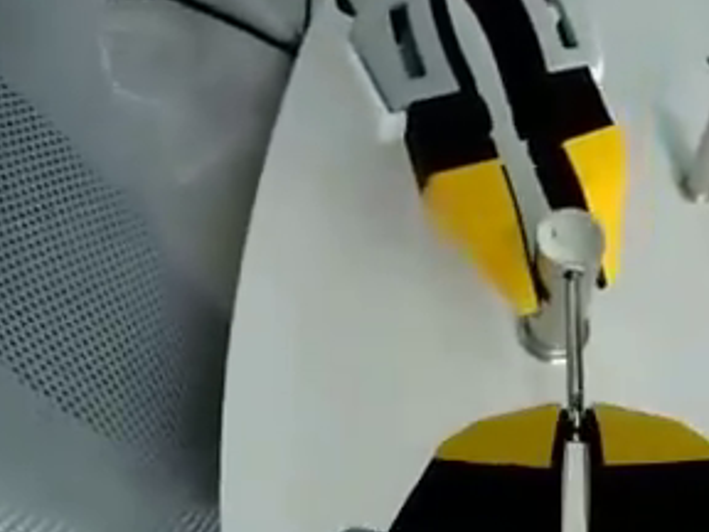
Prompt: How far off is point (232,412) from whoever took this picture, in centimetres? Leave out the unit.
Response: 19.8

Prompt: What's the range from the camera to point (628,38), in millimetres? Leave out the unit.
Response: 258

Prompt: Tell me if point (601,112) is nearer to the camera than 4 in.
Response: no

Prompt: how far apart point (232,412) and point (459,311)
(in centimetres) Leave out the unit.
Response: 9.8

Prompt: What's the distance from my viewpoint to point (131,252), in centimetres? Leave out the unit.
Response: 23.3

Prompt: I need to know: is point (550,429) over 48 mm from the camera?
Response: yes

